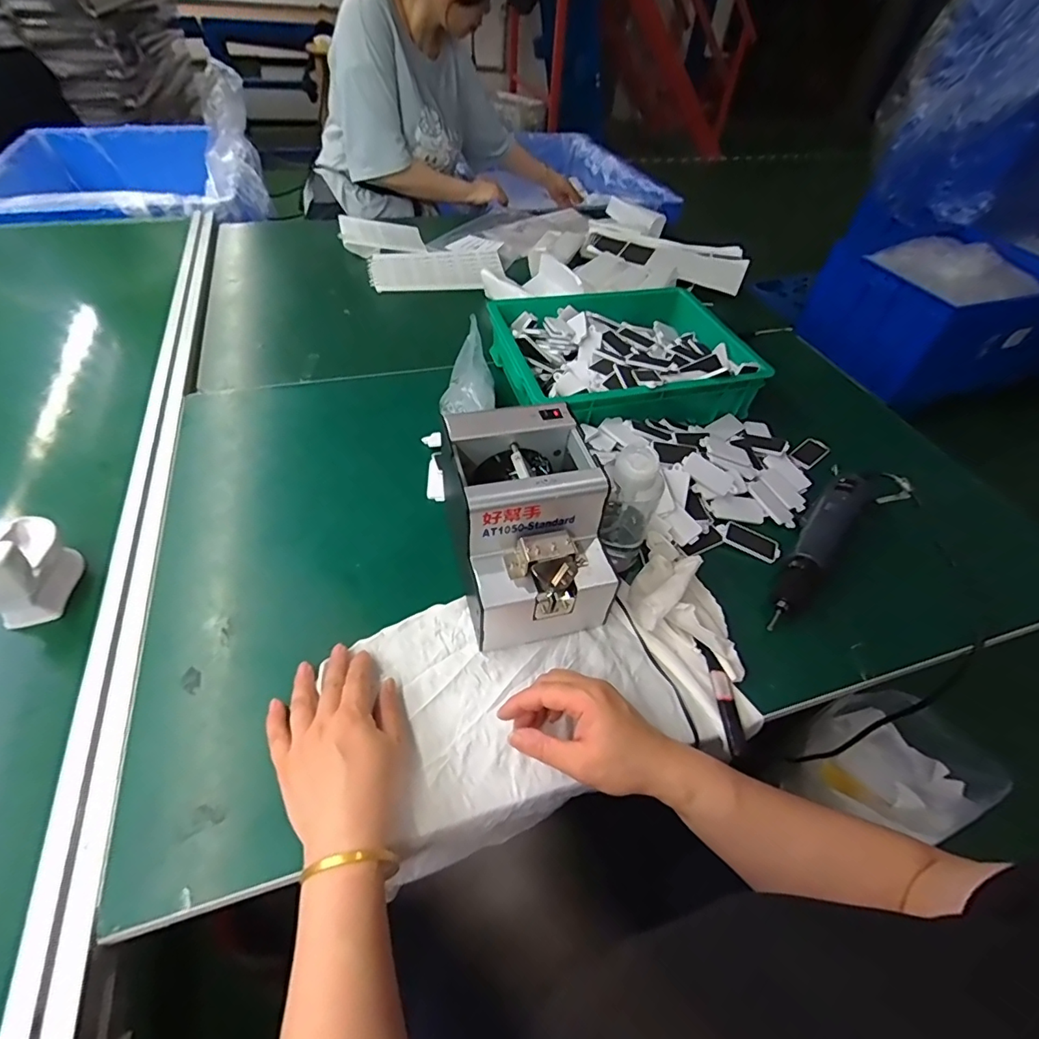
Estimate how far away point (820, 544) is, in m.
0.548
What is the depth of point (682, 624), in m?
0.478
